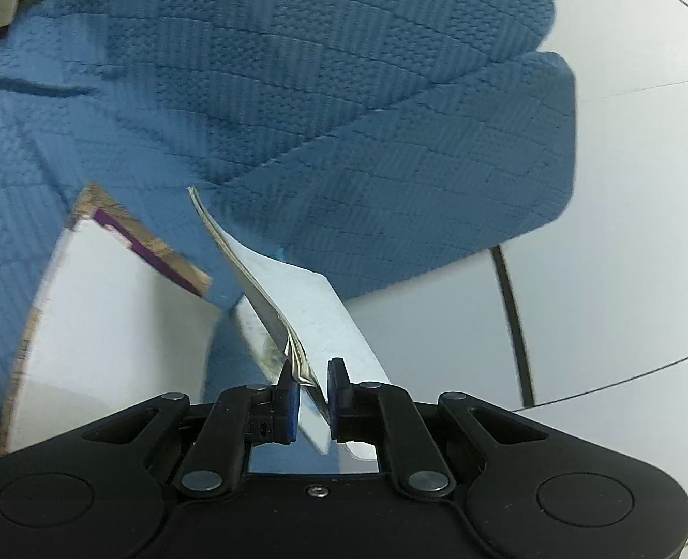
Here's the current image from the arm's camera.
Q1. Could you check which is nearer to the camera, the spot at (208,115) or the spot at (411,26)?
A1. The spot at (411,26)

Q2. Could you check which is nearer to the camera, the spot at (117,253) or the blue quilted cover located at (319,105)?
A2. The spot at (117,253)

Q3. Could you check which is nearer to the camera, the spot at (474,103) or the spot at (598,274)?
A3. The spot at (474,103)

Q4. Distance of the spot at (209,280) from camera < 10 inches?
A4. No

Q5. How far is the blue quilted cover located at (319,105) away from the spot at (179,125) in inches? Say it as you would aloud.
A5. Seven inches

